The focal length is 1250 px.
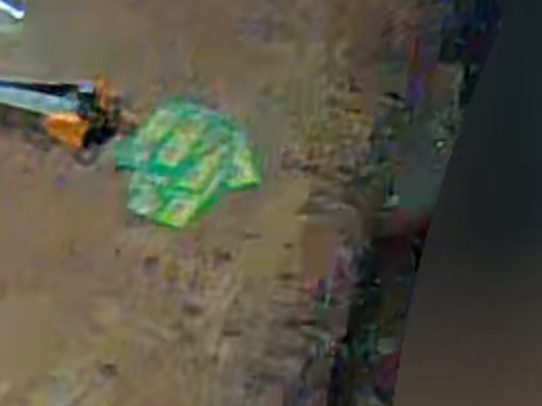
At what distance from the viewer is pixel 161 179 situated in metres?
0.655

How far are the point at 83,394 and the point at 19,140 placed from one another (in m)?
0.180

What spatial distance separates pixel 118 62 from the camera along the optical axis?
0.824 meters

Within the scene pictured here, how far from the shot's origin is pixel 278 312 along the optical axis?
583 millimetres

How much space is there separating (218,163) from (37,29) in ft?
0.627

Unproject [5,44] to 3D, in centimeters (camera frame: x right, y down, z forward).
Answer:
(-16.7, -9.9, 78.9)

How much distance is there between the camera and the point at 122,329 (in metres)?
0.575

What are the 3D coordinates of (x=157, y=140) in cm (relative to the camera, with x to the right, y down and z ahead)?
(-6.2, -3.4, 67.7)

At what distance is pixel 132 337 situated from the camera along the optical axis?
1.873ft

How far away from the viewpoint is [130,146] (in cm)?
67.1

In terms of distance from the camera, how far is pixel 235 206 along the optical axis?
0.638m

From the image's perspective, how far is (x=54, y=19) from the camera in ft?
2.580

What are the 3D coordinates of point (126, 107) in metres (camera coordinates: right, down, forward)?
(-0.080, -0.053, 0.693)

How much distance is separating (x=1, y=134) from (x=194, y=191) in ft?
0.371

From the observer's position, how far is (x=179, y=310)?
0.588 m
